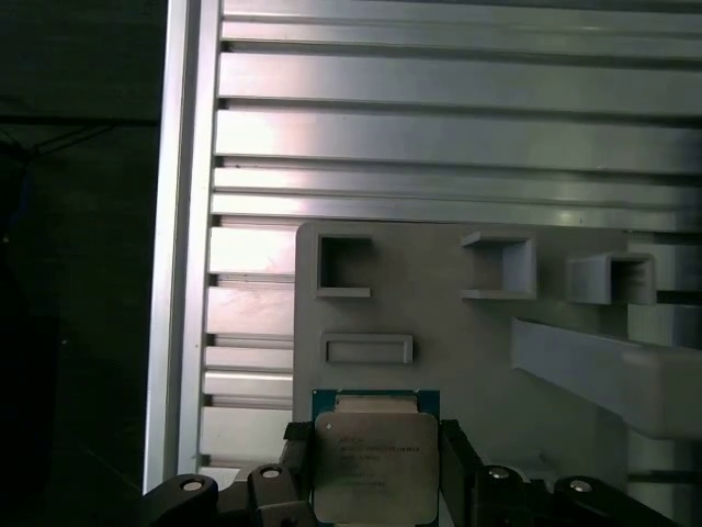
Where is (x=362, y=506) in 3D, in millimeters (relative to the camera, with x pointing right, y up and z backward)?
(5, -81, -147)

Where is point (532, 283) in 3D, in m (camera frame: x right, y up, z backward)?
(0.103, -0.009, -0.242)

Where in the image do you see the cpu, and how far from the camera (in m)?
(372, 457), 0.147 m

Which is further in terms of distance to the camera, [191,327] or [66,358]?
[66,358]

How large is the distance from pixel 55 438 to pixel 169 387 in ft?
3.661

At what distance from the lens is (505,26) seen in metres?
0.296

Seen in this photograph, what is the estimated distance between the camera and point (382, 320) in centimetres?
28.2

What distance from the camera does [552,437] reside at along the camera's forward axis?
0.917 feet

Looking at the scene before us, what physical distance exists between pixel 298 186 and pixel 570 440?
0.244m

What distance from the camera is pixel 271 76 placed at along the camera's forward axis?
295mm

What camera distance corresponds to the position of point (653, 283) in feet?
0.801

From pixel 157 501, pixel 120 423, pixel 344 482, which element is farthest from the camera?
pixel 120 423

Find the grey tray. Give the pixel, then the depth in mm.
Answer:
[439,320], 282 mm

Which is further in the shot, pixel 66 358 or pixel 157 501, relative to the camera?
pixel 66 358

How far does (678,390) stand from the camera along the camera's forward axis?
5.57 inches

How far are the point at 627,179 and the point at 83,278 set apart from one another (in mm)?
1235

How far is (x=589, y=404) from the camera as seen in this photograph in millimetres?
281

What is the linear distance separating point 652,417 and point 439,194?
0.602ft

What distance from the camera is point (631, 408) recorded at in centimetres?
15.1
